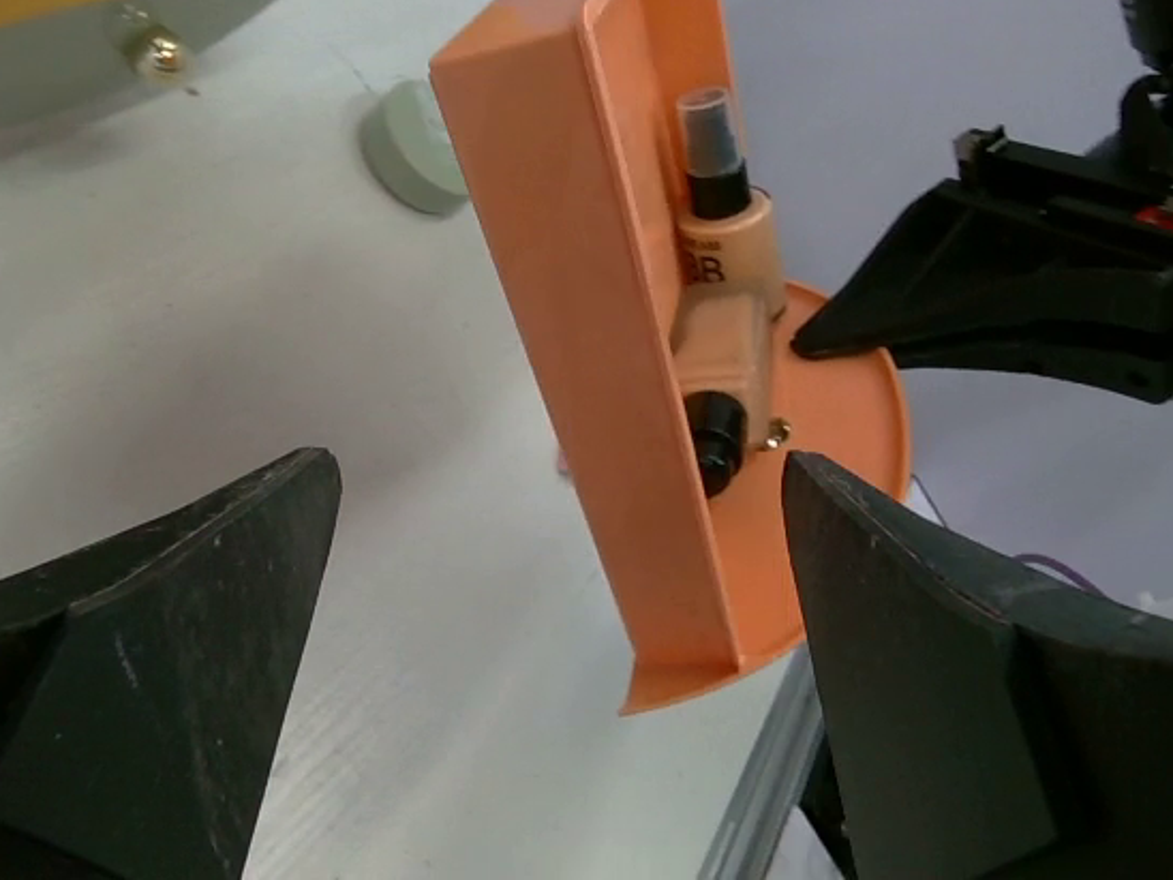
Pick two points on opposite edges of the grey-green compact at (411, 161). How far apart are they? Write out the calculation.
Real size ≈ 7.1 cm
Endpoints: (385, 92), (431, 214)
Size in the image = √((431 − 385)² + (214 − 92)²) = 130 px
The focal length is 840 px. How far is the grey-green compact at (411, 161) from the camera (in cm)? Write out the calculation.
Depth = focal length × real size / size in the image = 840 × 7.1 / 130 = 45.9 cm
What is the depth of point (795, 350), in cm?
31.5
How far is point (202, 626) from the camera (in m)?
0.101
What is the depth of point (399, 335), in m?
0.443
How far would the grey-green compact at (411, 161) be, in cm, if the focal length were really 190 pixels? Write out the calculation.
Depth = focal length × real size / size in the image = 190 × 7.1 / 130 = 10.4 cm
